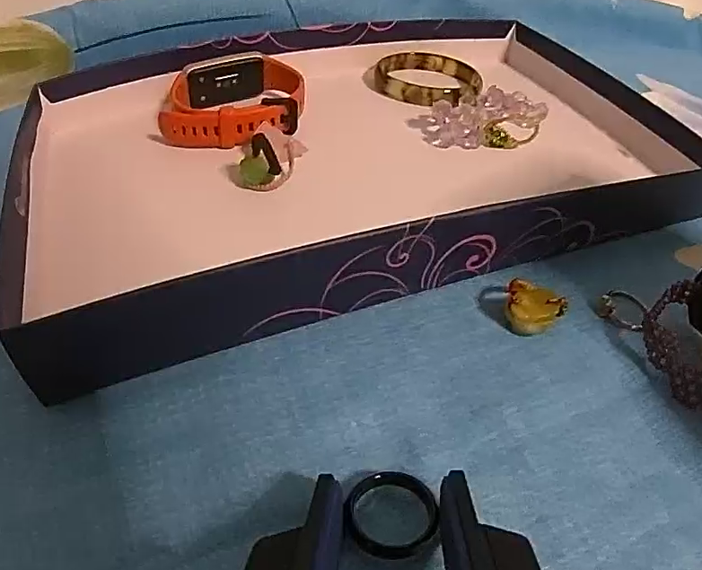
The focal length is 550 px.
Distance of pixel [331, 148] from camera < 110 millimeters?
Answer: no
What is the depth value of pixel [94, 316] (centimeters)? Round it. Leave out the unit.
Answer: 13
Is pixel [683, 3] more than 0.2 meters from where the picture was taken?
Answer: yes
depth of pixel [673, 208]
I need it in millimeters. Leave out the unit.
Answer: 213
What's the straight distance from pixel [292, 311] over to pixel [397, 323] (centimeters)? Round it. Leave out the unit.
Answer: 3
